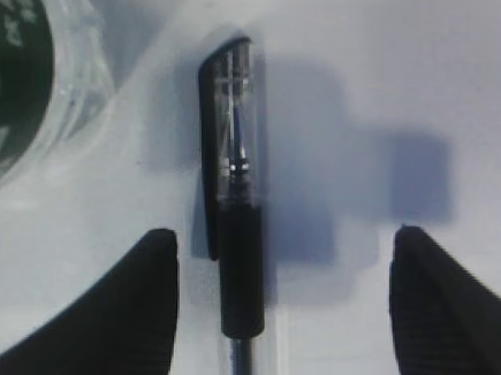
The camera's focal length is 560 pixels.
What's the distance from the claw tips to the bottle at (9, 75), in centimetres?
Something like 7.0 centimetres.
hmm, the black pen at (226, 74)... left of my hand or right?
From what I can see, left.
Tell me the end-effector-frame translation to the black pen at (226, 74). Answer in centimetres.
Move the gripper 1.3 centimetres left, 3.8 centimetres up and 1.7 centimetres forward.
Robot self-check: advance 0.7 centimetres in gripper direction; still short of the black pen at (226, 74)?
Yes.
